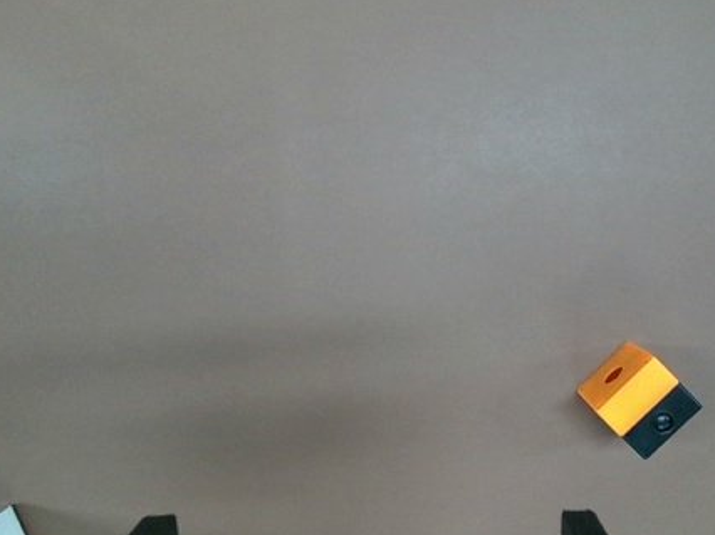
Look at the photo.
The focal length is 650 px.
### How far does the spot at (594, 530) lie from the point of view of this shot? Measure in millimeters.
131 millimeters

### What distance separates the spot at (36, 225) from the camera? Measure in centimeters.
66.4 centimeters

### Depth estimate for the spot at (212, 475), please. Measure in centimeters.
66.8 centimeters

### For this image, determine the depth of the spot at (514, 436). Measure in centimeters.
63.6 centimeters

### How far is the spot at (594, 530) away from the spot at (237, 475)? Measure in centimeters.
58.3 centimeters

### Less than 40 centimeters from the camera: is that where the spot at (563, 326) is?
no

